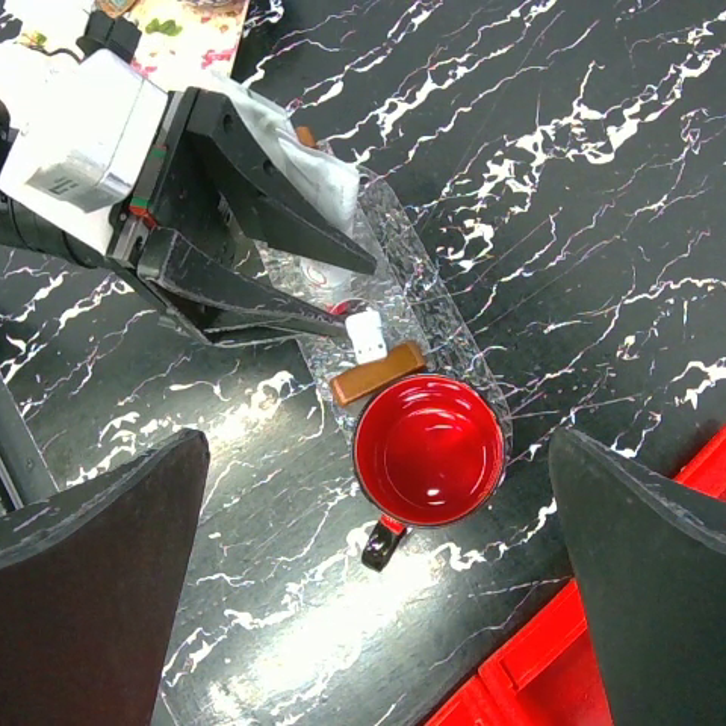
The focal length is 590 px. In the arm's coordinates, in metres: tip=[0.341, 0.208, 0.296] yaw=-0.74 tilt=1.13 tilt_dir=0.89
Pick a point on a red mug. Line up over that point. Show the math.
Red mug: pixel (430, 442)
Going straight down, the gripper lands at: (430, 495)
Offset right in the image ≈ 0.001 m
Offset up in the image ≈ 0.032 m
Image right, in the arm's axes = (cos(yaw), sin(yaw)) = (cos(-0.74), sin(-0.74)) = (0.738, -0.674)
Image up, in the arm's axes = (-sin(yaw), cos(yaw)) = (0.674, 0.738)
Move = offset right × image right + offset up × image up = 0.001 × (0.738, -0.674) + 0.032 × (0.674, 0.738) = (0.022, 0.023) m
Goal = tip + move = (0.341, 0.208) + (0.022, 0.023) = (0.363, 0.231) m
Length of the move = √(0.022² + 0.023²) = 0.032 m
Lined up before the move (within 0.02 m)? 0.032 ≥ 0.02, so no
